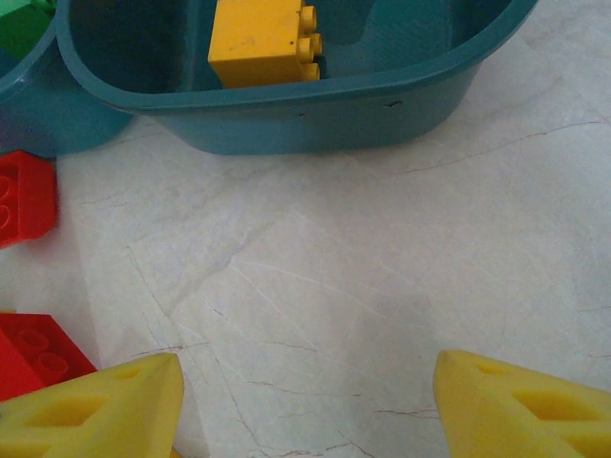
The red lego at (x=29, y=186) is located 17.5 centimeters from the end effector's fingertips.
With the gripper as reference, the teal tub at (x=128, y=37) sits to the left.
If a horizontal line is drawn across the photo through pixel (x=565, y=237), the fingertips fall below it.
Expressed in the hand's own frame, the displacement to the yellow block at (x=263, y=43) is 1.7 centimeters left, 7.4 centimeters up and 10.3 centimeters forward.
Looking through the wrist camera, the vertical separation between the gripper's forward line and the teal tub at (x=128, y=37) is 7.6 centimeters up.
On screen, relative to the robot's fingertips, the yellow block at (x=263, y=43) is higher.
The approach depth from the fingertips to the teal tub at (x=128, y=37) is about 11.2 centimeters.
